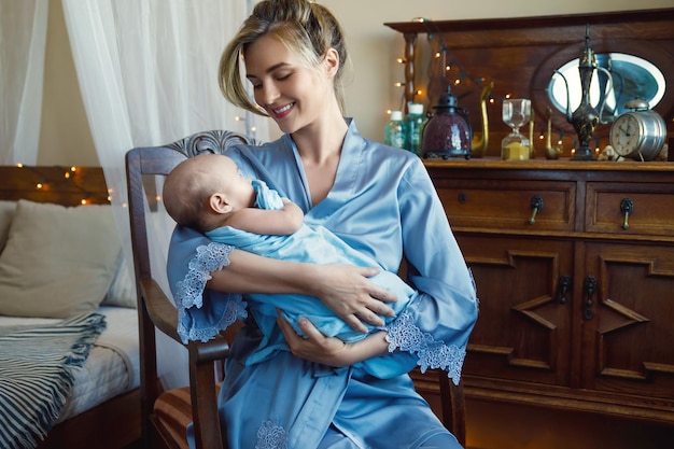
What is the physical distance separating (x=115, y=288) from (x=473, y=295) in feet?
5.34

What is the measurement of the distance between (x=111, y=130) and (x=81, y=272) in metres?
0.57

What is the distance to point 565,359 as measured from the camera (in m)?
2.18

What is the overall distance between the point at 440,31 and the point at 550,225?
845 millimetres

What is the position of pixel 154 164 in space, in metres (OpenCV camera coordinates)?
(-0.47, -0.16, 1.84)

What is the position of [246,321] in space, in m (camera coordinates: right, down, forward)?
(-0.18, 0.20, 1.44)

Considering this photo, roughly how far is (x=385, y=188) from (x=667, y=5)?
59.9 inches

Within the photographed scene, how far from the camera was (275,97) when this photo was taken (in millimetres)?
1339

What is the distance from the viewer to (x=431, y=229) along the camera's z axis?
136 centimetres

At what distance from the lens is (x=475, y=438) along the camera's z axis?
2.70 metres

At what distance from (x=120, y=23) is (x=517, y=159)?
1.31m

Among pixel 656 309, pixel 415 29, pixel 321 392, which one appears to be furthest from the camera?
pixel 415 29

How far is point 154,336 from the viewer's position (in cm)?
177

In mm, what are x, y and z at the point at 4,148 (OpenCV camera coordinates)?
(-1286, -296, 2760)

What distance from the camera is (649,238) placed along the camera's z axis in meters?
2.02

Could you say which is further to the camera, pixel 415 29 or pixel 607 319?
pixel 415 29

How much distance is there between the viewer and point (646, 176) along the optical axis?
6.55 feet

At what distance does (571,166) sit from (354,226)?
0.95 meters

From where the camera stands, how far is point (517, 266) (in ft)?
7.20

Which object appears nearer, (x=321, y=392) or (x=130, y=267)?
(x=321, y=392)

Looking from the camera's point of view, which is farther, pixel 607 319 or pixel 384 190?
pixel 607 319

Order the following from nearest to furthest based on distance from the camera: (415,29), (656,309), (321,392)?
(321,392) → (656,309) → (415,29)

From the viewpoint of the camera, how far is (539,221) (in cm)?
213
